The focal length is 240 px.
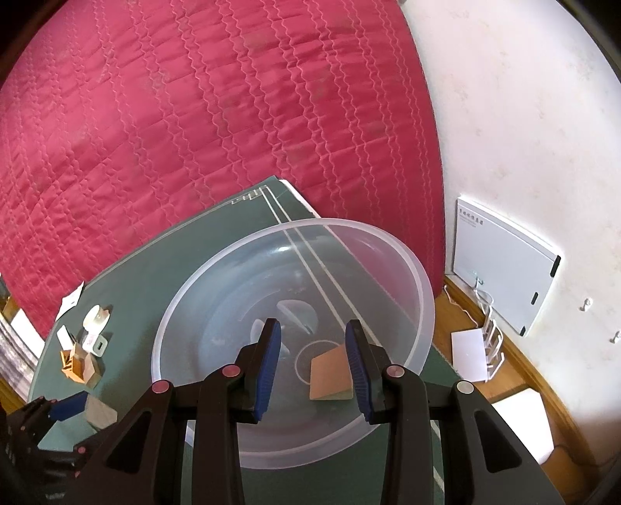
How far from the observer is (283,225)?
0.259m

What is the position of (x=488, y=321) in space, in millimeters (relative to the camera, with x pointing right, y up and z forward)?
(645, -216, 676)

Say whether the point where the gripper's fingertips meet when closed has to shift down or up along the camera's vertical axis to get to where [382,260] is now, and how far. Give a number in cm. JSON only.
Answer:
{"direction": "up", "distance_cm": 3.8}

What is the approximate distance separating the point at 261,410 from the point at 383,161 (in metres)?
0.642

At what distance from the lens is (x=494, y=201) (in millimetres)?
523

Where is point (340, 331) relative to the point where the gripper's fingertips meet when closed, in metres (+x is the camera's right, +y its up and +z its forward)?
(0.021, -0.015, 0.045)

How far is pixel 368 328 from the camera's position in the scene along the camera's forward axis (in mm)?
168

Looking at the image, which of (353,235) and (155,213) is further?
(155,213)

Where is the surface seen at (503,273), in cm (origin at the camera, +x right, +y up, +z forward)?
(59.6, -3.4, 56.1)

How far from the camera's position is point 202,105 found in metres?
0.403

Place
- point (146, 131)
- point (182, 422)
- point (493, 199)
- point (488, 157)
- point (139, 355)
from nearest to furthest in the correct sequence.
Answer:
point (182, 422) < point (139, 355) < point (146, 131) < point (488, 157) < point (493, 199)

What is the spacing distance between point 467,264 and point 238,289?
2.663ft

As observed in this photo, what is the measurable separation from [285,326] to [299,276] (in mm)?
59

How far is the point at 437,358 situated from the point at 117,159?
677 mm

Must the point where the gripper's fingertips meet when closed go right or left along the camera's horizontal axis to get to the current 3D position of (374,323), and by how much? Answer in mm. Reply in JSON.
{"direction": "right", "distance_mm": 46}

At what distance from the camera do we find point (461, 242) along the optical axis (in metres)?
0.729

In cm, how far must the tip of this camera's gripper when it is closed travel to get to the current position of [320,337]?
5.0

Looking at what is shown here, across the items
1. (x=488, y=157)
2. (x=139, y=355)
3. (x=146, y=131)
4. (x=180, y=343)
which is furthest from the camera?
(x=488, y=157)

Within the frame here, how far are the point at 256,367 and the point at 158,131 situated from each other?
56.2 centimetres

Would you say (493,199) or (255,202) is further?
(493,199)

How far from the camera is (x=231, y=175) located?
0.509m

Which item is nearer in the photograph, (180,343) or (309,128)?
(180,343)

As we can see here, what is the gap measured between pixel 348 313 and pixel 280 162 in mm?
448

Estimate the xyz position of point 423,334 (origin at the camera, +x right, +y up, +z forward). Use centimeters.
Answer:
(6.4, -4.0, 12.0)

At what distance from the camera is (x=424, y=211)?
709 mm

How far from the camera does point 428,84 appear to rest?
0.503 meters

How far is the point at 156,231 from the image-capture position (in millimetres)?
508
